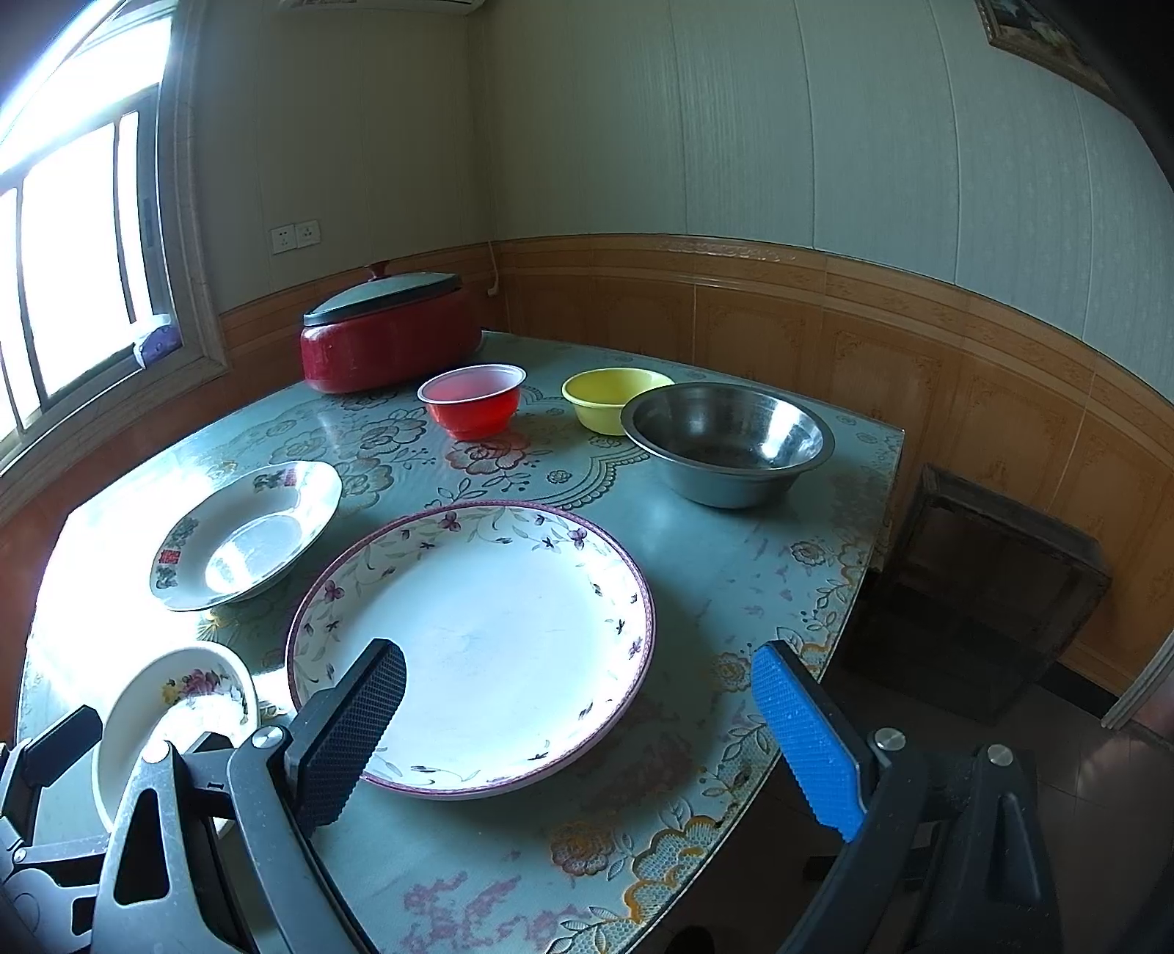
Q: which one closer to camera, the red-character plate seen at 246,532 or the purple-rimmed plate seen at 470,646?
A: The purple-rimmed plate
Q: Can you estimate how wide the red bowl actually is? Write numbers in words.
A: Nine centimetres
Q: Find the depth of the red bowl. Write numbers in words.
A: Forty-two centimetres
